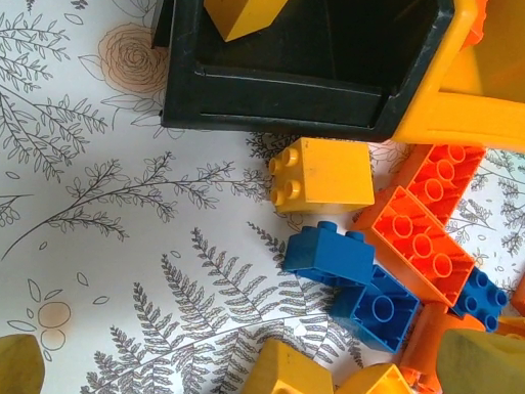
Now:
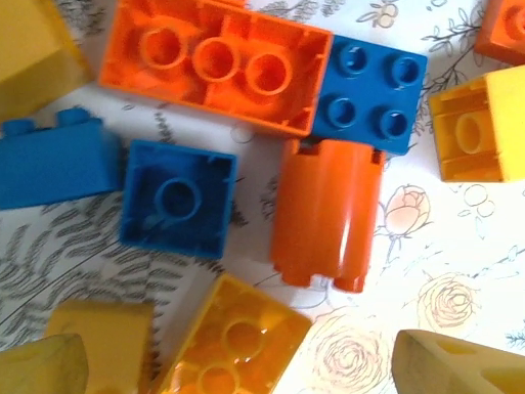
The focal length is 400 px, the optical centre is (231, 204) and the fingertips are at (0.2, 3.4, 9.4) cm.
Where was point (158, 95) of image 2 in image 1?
[395, 248]
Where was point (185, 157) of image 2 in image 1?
[392, 287]
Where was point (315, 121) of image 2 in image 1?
[457, 301]
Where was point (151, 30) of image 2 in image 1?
[400, 215]
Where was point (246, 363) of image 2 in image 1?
out of view
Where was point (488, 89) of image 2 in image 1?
out of view
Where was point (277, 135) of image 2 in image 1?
[436, 299]
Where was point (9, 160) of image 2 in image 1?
[328, 243]
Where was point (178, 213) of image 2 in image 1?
[379, 316]
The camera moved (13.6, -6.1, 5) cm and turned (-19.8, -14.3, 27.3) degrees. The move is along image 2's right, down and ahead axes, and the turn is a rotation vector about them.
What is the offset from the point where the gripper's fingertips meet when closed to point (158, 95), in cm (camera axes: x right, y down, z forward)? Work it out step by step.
Match in image 1: (395, 248)
Lens distortion: small
Corrected for the turn = (395, 248) rotated by (19.8, 14.3, -27.3) degrees = (506, -19)
Disparity in x = 506 - 158 = 348 px
Pixels from centre = 506 - 231 = 275 px
Depth = (focal length * move right - pixels from centre * move ahead) / disparity = (400 * 13.6 - 275 * 5) / 348 = (5440 - 1375) / 348 = 4065 / 348 = 11.7 cm
Right of the camera = (x - centre x) * depth / focal length = (158 - 231) * 11.7 / 400 = -2.1 cm
Down from the camera = (y - centre y) * depth / focal length = (95 - 204) * 11.7 / 400 = -3.2 cm
Offset = (right, down, depth) - fingertips = (-2.1, -3.2, 11.7) - (0.2, 3.4, 9.4) = (-2.3, -6.6, 2.3) cm
Between the fingers? no
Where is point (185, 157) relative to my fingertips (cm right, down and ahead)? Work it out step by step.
Match in image 1: (392, 287)
Lens distortion: small
Corrected for the turn = (392, 287) rotated by (19.8, 14.3, -27.3) degrees = (516, 28)
Disparity in x = 516 - 185 = 331 px
Pixels from centre = 516 - 231 = 285 px
Depth = (focal length * move right - pixels from centre * move ahead) / disparity = (400 * 13.6 - 285 * 5) / 331 = (5440 - 1425) / 331 = 4015 / 331 = 12.1 cm
Right of the camera = (x - centre x) * depth / focal length = (185 - 231) * 12.1 / 400 = -1.4 cm
Down from the camera = (y - centre y) * depth / focal length = (157 - 204) * 12.1 / 400 = -1.4 cm
Offset = (right, down, depth) - fingertips = (-1.4, -1.4, 12.1) - (0.2, 3.4, 9.4) = (-1.6, -4.8, 2.7) cm
Between the fingers? no
